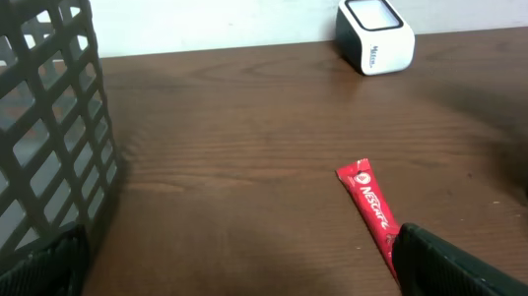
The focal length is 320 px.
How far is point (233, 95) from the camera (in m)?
0.463
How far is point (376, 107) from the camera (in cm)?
42.7
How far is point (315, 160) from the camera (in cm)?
35.0
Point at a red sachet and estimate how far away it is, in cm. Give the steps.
Location: (356, 175)
Endpoints: (366, 223), (389, 211)
Size in the image = sqrt((389 - 366)^2 + (223 - 211)^2) = 26 px
Actual size ≈ 2.3 cm
Distance from the camera = focal length * actual size / size in the image = 320 * 2.3 / 26 = 28.3 cm
